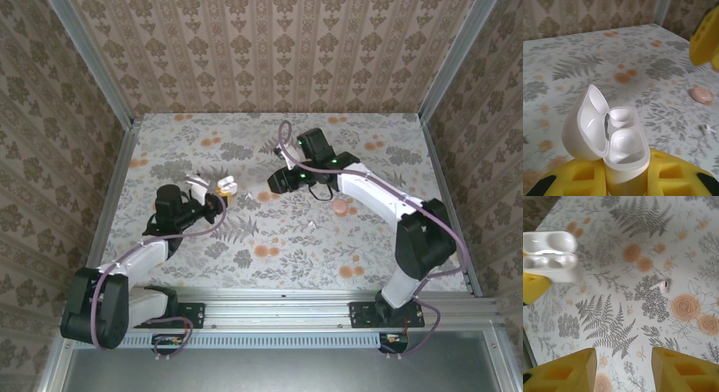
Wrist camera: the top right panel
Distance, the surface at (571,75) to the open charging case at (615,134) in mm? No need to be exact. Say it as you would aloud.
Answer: three hundred thirty millimetres
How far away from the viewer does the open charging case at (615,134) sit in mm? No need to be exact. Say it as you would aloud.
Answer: eighty millimetres
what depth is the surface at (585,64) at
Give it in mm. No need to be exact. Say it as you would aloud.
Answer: four hundred twenty-six millimetres
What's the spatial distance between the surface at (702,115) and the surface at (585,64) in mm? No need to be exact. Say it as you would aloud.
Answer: three hundred twenty millimetres
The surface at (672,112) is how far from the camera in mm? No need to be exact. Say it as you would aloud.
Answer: three hundred fifty-two millimetres
